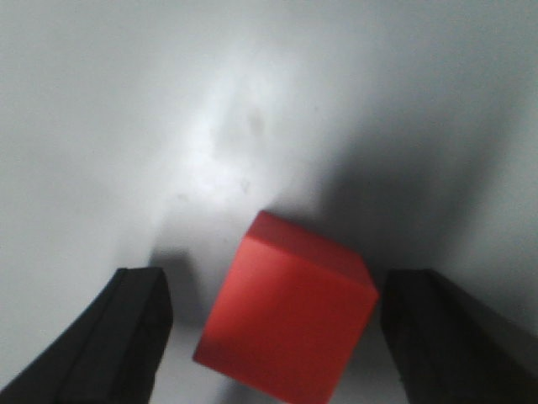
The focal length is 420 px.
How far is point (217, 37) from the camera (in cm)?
13.5
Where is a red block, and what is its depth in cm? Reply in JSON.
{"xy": [296, 302], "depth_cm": 10.1}
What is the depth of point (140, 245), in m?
0.148
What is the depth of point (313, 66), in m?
0.132
